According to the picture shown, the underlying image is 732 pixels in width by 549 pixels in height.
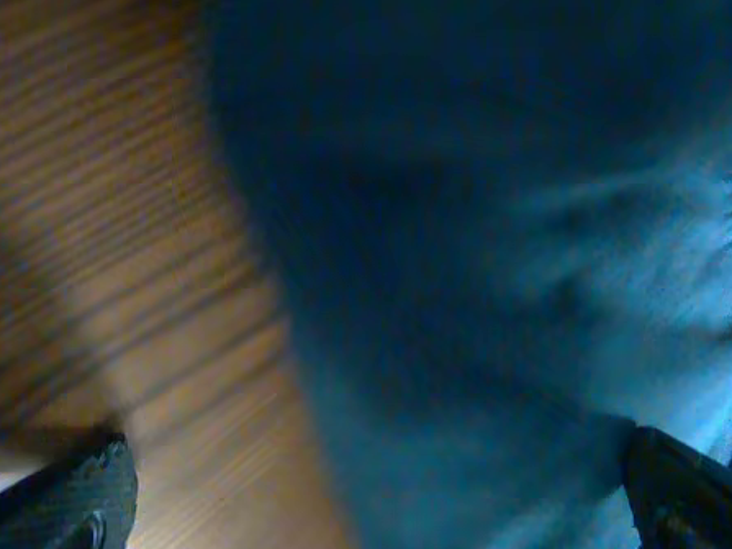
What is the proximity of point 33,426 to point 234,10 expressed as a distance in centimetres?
7.1

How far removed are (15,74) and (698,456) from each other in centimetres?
10.7

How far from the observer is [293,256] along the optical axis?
0.099m

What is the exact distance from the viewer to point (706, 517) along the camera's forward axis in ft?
0.234

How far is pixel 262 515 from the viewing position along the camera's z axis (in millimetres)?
125

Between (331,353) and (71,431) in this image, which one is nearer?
(71,431)

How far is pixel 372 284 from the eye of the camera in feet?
0.344

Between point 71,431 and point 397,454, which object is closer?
point 71,431

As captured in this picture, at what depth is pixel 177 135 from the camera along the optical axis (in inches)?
3.17

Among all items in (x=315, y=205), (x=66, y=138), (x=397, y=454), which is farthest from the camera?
(x=397, y=454)

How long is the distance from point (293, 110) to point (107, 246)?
0.035 metres

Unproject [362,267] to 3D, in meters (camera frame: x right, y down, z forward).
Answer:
(-0.001, -0.001, 0.103)

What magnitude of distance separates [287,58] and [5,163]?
0.041 meters

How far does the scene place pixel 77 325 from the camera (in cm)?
8.3

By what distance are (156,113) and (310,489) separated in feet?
0.310

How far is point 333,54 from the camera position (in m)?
0.081

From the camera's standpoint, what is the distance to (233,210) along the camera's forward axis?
9.0cm

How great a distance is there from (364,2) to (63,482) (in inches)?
3.24

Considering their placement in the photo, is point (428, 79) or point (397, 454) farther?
point (397, 454)

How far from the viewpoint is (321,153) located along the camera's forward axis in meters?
0.089

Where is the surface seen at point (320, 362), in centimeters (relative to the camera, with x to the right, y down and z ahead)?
(-1.0, 1.8, 11.2)

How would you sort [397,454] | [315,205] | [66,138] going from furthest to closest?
[397,454] → [315,205] → [66,138]

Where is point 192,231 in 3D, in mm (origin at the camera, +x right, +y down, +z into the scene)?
(-28, -7, 88)
